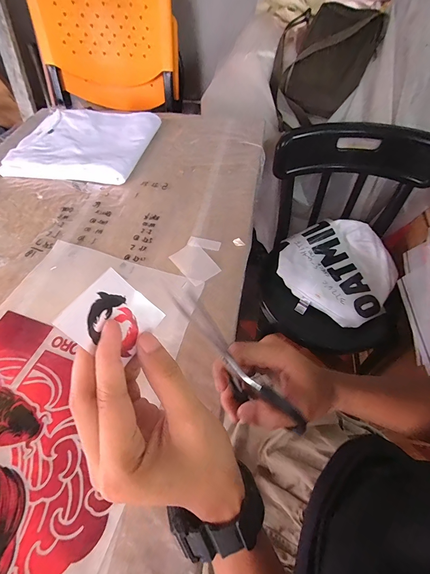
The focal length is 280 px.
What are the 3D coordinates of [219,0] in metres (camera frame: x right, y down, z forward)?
(0.016, -0.997, 0.980)

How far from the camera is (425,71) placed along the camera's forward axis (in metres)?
0.666

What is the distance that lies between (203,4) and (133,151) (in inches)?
35.10

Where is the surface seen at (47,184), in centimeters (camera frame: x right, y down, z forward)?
(-31.0, -18.9, 52.0)

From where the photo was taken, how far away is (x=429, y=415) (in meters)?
0.312

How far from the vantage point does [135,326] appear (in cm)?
18.9

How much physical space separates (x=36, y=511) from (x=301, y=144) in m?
0.766

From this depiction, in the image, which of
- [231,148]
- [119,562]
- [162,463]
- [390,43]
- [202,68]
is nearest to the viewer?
[162,463]

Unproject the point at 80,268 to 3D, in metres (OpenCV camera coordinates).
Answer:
(-0.198, -0.027, 0.413)

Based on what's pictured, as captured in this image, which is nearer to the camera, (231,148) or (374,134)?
(231,148)

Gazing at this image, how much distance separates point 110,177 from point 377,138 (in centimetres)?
60.9

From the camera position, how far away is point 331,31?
0.711m

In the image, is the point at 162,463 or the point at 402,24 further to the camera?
the point at 402,24

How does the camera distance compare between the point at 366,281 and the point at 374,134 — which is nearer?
the point at 374,134

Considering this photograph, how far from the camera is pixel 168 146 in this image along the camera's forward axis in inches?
22.87

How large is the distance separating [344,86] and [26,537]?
3.174 ft

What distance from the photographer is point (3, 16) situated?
87.0 centimetres

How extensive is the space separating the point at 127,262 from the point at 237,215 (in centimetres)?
19.0

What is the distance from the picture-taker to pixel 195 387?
0.316m

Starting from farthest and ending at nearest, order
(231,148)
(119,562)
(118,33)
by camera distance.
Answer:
(118,33), (231,148), (119,562)

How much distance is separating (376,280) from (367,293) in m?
0.058

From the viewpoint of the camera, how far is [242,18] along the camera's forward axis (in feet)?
3.292

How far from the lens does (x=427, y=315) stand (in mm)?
619
